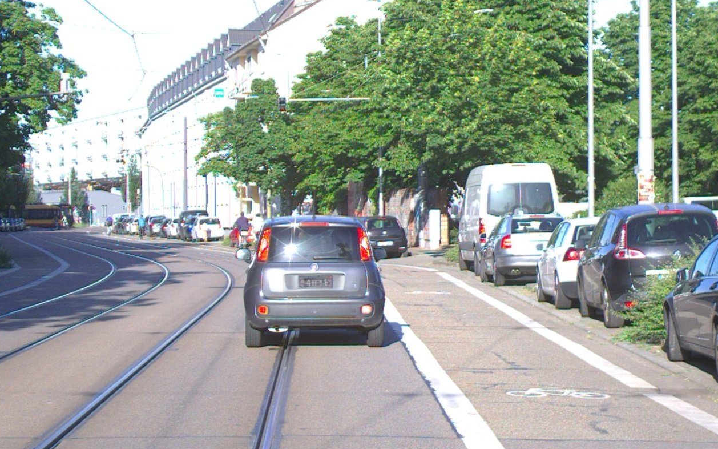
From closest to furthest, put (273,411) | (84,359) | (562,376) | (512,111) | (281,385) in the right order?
(273,411) < (281,385) < (562,376) < (84,359) < (512,111)

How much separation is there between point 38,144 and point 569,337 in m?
54.0

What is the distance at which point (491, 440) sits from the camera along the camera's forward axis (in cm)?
1377

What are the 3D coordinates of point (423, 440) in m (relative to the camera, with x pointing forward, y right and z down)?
(13.60, 0.45, 1.49)

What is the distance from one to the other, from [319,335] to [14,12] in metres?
53.6

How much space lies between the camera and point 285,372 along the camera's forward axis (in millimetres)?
19514

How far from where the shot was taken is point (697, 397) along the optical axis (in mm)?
17716

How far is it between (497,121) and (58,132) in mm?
29514

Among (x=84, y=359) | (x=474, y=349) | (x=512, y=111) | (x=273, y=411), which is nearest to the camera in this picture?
(x=273, y=411)

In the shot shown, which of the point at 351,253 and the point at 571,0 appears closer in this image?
the point at 351,253

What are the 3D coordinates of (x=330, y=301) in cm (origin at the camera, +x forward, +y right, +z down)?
(2152, -31, 85)

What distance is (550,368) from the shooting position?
2060 centimetres

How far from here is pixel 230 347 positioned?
23.2m

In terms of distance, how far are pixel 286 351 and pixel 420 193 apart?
55.6 metres

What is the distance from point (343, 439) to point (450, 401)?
2949mm

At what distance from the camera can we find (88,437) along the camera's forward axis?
13.8 metres

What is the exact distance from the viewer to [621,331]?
86.0 ft

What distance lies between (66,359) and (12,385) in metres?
3.25

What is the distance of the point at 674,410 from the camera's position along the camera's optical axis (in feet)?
53.7

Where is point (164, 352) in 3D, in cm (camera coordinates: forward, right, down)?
(2235, -222, 146)

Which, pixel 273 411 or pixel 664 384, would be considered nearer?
pixel 273 411

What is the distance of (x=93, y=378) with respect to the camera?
738 inches
